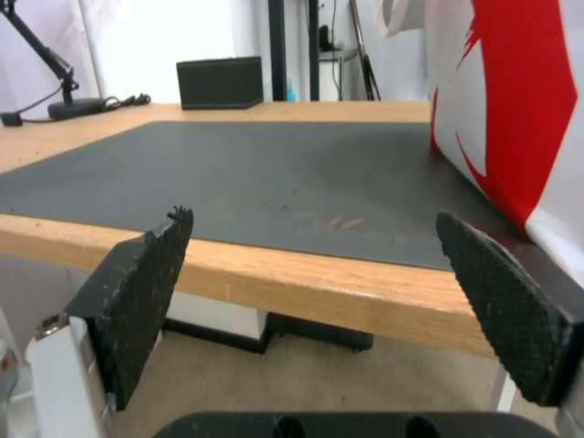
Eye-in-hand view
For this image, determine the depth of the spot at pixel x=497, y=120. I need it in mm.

211 mm

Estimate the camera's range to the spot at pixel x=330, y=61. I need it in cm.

185 cm

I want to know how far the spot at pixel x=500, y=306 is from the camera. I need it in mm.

90 mm

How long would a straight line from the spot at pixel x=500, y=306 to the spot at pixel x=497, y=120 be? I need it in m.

0.16 m

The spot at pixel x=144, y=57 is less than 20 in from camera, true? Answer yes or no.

no

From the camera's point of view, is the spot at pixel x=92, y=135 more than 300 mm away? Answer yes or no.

yes

